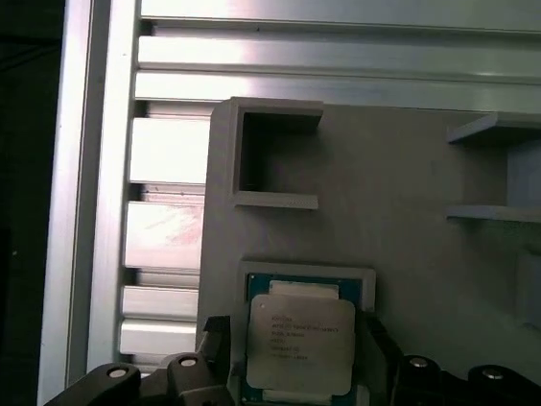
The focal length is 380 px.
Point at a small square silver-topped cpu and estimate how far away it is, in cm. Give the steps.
Position in the image: (299, 336)
Opposite edges: (247, 340), (354, 348)
Apparent size = √((354 − 247)² + (348 − 340)²) = 107 px
Actual size ≈ 4.3 cm
Depth = focal length × actual size ÷ apparent size = 380 × 4.3 ÷ 107 = 15.3 cm
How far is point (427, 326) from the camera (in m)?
0.167
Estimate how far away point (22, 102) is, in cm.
103.9
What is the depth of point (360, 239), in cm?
17.0
